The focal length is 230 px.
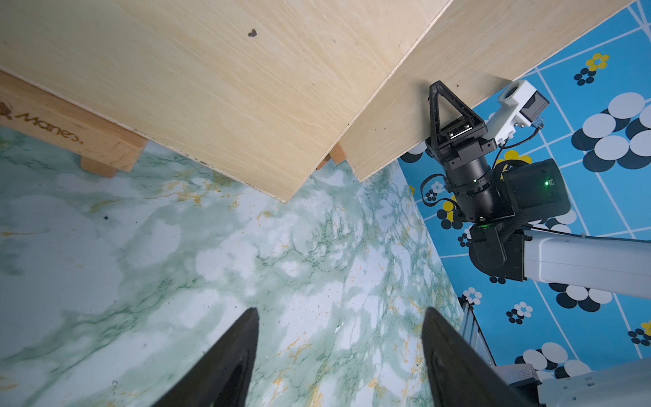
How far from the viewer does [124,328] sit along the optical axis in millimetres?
152

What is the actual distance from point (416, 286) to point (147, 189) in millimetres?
477

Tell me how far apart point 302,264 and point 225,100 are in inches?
7.47

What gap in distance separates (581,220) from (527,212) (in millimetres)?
353

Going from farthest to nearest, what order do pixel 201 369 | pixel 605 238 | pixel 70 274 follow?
1. pixel 605 238
2. pixel 70 274
3. pixel 201 369

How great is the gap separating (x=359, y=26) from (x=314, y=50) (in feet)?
0.120

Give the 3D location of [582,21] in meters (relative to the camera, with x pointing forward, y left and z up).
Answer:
(0.294, -0.320, 0.207)

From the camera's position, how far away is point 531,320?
22.62 inches

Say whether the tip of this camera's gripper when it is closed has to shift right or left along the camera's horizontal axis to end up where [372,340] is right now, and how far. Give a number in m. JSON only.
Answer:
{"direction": "right", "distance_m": 0.051}

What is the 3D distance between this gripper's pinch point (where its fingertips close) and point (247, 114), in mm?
153

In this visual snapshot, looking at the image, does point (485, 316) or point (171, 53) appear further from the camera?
point (485, 316)

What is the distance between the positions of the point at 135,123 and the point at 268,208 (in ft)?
0.482

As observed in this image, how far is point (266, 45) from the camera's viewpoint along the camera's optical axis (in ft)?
0.516

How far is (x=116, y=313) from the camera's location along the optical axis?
0.498ft

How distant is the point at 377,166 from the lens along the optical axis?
1.150 feet

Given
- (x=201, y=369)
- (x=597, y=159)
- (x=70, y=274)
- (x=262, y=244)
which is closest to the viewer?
(x=201, y=369)

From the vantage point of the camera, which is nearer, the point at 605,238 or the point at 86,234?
the point at 86,234

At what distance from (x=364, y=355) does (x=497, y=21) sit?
45.5 centimetres

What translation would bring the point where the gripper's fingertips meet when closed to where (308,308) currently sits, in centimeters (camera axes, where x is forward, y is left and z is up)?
(16.7, 3.2, -7.7)

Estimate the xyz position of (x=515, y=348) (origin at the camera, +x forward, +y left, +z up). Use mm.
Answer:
(598, -470, -389)

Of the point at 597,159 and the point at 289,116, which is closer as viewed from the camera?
the point at 289,116

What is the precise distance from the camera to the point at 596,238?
281 millimetres

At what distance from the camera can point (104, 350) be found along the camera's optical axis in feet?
0.468

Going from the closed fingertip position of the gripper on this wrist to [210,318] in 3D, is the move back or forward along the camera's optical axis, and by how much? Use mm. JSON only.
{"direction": "forward", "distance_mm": 93}

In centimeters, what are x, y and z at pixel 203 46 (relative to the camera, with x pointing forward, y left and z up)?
(14.8, 8.6, 8.8)

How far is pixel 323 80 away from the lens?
18.1 centimetres

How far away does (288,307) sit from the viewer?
24.4 centimetres
